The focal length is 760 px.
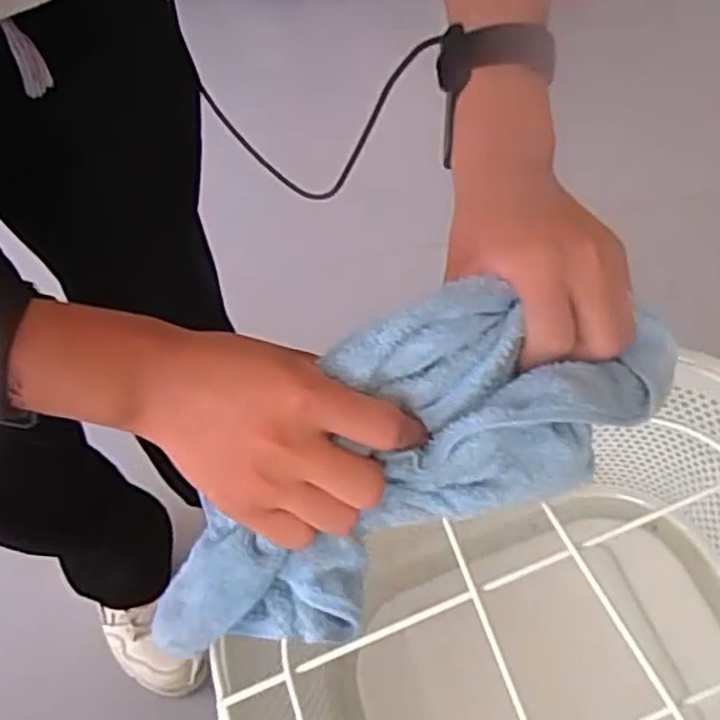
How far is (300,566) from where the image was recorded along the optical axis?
34.6 cm

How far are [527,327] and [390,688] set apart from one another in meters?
0.275

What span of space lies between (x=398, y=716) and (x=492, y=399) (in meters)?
0.254

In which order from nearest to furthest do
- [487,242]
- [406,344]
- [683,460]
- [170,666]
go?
[406,344] → [487,242] → [683,460] → [170,666]

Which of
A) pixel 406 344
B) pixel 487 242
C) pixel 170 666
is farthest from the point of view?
pixel 170 666

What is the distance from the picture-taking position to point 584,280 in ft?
1.160

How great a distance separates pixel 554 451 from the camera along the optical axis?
0.346m

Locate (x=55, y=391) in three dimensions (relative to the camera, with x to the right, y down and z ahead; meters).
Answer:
(-0.134, 0.014, 0.337)

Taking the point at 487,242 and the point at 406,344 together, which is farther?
the point at 487,242

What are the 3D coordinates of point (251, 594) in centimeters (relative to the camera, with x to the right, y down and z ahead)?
(-4.9, 10.5, 34.4)

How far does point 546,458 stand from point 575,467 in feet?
0.045

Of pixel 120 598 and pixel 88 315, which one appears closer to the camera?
pixel 88 315

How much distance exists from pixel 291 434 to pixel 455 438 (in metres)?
0.073

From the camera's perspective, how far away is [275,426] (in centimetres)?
32.4

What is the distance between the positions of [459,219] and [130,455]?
639 millimetres

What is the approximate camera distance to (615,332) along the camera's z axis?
1.170 feet

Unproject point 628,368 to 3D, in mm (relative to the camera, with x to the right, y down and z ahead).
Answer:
(127, 4, 361)

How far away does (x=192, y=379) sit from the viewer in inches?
13.43

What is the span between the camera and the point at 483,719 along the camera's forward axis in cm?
47.9

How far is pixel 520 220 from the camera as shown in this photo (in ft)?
1.220

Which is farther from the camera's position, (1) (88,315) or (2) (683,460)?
(2) (683,460)

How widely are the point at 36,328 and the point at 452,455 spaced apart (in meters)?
0.191

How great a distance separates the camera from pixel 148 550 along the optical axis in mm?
974
